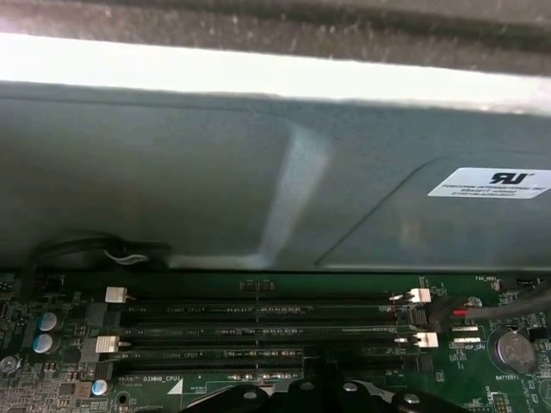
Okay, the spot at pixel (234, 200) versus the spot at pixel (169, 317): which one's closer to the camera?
the spot at pixel (234, 200)

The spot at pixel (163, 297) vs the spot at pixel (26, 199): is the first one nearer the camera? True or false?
false

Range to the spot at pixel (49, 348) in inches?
~5.8 in

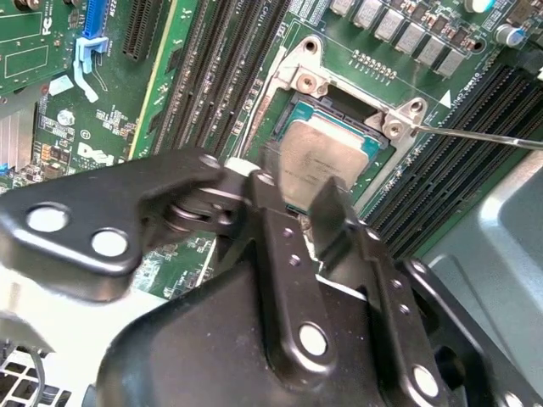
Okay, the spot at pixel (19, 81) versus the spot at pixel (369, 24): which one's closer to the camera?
the spot at pixel (19, 81)

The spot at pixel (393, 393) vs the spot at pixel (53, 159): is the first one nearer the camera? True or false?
true

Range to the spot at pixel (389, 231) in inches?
~7.5 in

